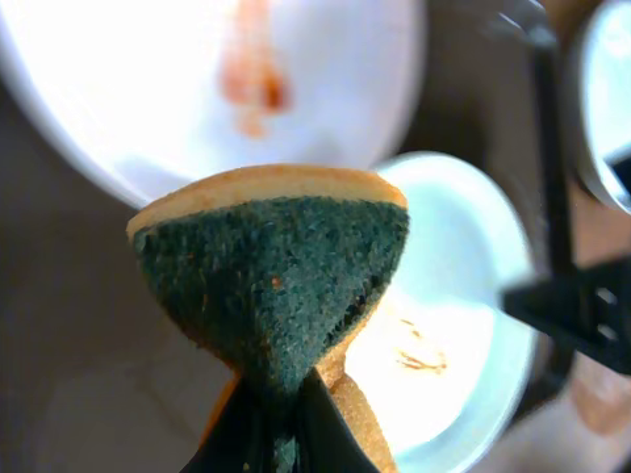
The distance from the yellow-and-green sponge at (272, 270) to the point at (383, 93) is 193 mm.
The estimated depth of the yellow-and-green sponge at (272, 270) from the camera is 76 mm.
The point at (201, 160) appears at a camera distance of 187 mm.
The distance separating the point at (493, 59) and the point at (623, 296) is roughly 180 mm.
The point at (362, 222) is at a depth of 82 mm.
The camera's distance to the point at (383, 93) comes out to 243 mm.
